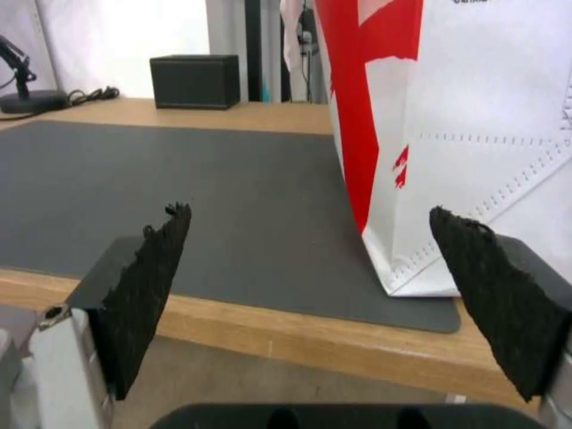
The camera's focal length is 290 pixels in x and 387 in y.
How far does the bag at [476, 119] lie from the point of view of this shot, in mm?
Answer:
189 millimetres
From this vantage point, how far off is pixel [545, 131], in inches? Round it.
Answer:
7 inches
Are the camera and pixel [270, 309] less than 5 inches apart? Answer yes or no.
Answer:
no
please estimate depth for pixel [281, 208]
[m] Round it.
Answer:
0.35 metres
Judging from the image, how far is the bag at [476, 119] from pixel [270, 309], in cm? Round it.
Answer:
18 centimetres
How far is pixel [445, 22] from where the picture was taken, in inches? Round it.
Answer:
7 inches
